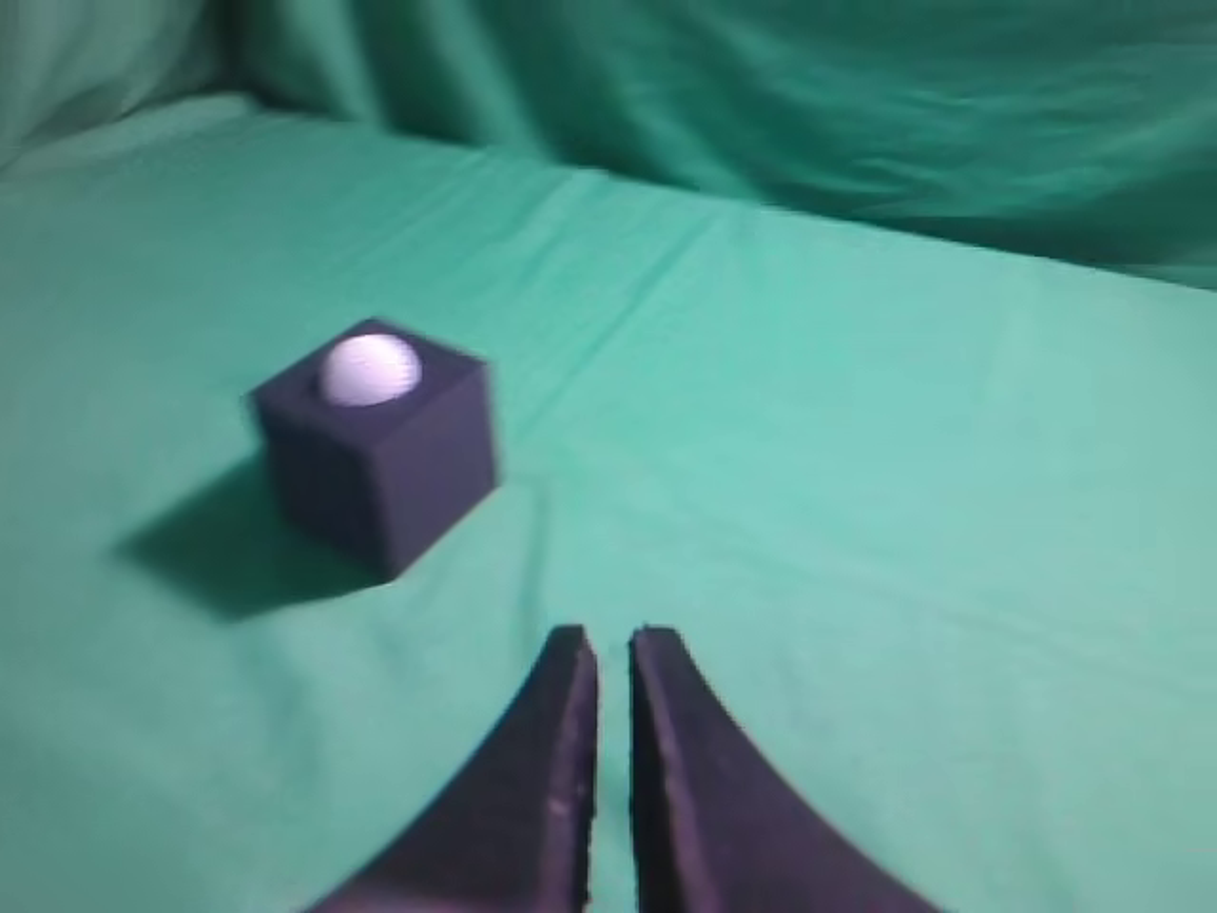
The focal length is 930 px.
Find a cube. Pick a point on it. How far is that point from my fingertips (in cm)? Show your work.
Where the fingertips would meet: pixel (603, 617), depth ≈ 12.1 cm
Cube: pixel (383, 446), depth ≈ 40.2 cm
Forward = object depth - fingertip depth = 40.2 - 12.1 = 28.1 cm
Right of the fingertips ≈ -9.8 cm
Down from the fingertips ≈ -1.5 cm
Total distance = sqrt(forward^2 + right^2 + down^2) = sqrt(28.1^2 + (-9.8)^2 + (-1.5)^2) = 29.8 cm
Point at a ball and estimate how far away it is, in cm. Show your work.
Location: (369, 368)
Edges: (319, 374), (421, 366)
Apparent span = sqrt((421 - 319)^2 + (374 - 366)^2) = 102 px
Actual span ≈ 4.6 cm
Depth = focal length * actual span / apparent span = 930 * 4.6 / 102 = 41.9 cm
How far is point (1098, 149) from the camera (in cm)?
60.9
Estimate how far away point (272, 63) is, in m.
0.940
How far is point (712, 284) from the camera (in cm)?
64.8
